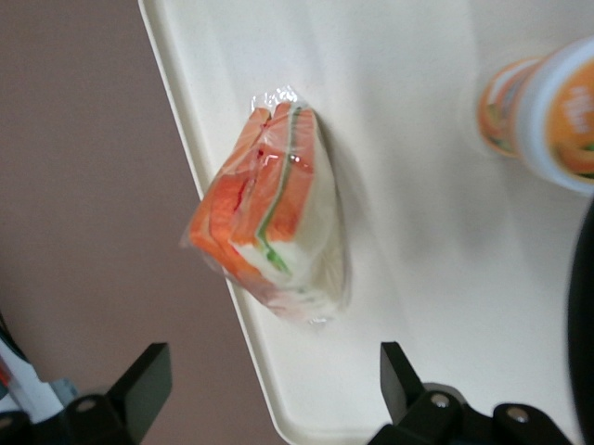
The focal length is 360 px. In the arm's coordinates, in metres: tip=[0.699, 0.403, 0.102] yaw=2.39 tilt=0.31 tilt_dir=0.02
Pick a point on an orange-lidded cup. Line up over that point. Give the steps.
Orange-lidded cup: at (548, 115)
Where the gripper would land: (294, 309)
Offset right in the image ≈ 0.094 m
Offset up in the image ≈ 0.094 m
Image right, in the arm's axes = (cos(yaw), sin(yaw)) = (cos(2.39), sin(2.39)) = (-0.731, 0.683)
Image up, in the arm's axes = (-sin(yaw), cos(yaw)) = (-0.683, -0.731)
Move = offset right × image right + offset up × image up = 0.094 × (-0.731, 0.683) + 0.094 × (-0.683, -0.731) = (-0.133, -0.005) m
Target = tip + move = (0.699, 0.403) + (-0.133, -0.005) = (0.566, 0.398) m
Length of the move = √((-0.133)² + (-0.005)²) = 0.133 m
Lined up before moving (within 0.02 m)? 0.133 ≥ 0.02, so no
